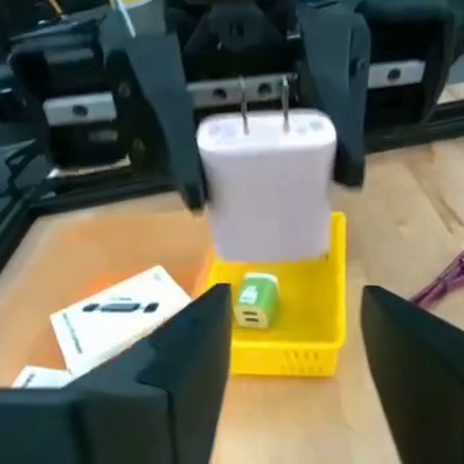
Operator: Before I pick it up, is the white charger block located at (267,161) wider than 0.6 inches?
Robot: yes
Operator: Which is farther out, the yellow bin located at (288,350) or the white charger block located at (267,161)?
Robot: the yellow bin
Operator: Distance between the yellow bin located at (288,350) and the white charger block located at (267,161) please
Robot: 198 millimeters
